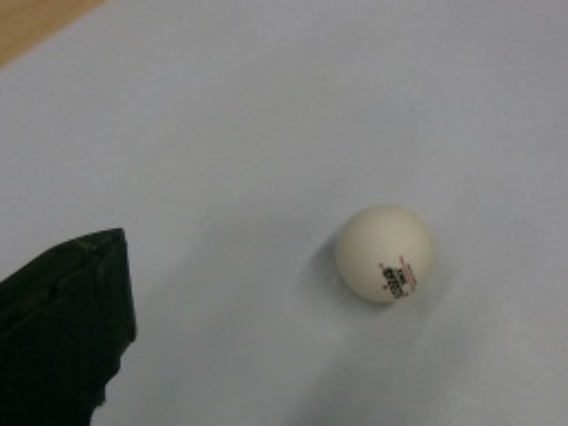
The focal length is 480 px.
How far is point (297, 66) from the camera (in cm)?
27.8
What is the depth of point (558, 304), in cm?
20.9
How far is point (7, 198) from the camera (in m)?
0.232
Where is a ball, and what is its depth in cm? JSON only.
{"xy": [384, 253], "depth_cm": 18.0}
